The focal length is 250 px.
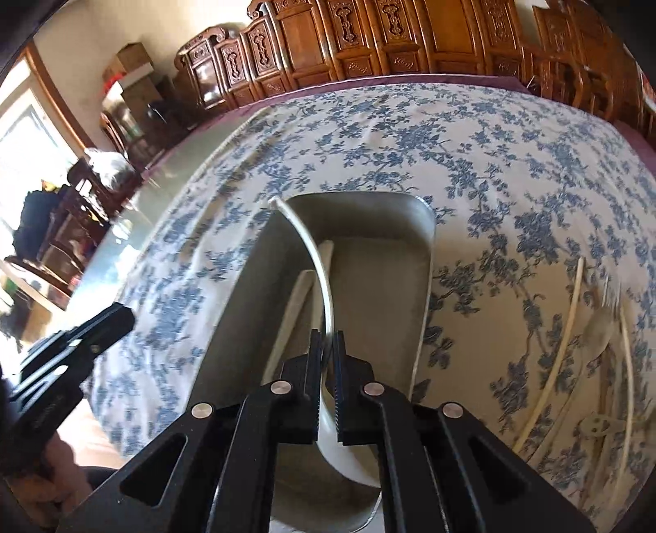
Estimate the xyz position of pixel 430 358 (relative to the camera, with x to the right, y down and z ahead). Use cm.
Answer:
(6.9, 5.4, 15.1)

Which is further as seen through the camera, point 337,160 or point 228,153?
point 228,153

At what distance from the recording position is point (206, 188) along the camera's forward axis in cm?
38.9

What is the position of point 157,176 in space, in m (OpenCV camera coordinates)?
(-0.521, -0.308, 0.605)

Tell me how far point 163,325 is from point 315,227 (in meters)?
0.206

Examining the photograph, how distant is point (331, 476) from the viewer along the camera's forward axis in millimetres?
127

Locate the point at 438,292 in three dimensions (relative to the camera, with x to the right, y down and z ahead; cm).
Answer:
(8.3, 1.2, 17.4)

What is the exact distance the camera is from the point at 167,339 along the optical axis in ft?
0.753

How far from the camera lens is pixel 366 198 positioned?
0.178 metres

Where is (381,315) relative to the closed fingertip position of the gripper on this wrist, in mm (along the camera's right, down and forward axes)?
(39, -8, 49)

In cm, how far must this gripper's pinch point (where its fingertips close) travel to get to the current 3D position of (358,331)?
5.2

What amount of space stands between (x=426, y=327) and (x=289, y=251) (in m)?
0.124

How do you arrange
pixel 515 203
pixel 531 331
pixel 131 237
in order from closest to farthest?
pixel 531 331 < pixel 515 203 < pixel 131 237

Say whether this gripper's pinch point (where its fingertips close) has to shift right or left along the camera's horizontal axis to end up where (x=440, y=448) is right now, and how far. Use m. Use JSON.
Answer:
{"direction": "right", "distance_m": 0.033}

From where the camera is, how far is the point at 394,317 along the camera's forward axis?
0.571 feet

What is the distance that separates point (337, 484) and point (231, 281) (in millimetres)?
205

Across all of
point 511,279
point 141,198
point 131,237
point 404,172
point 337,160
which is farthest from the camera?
point 141,198

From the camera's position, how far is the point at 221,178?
0.385m

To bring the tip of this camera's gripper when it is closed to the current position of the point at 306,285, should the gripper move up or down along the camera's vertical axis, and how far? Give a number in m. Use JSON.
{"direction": "up", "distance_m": 0.029}

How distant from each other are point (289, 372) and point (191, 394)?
0.284ft

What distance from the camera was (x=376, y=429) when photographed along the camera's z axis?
0.216 feet

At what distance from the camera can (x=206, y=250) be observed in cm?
28.6

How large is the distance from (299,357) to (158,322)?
0.797 feet

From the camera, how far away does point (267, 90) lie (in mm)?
1103

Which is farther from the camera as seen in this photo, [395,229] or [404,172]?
[404,172]

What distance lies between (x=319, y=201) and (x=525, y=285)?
17.8 cm

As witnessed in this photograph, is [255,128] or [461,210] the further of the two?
[255,128]
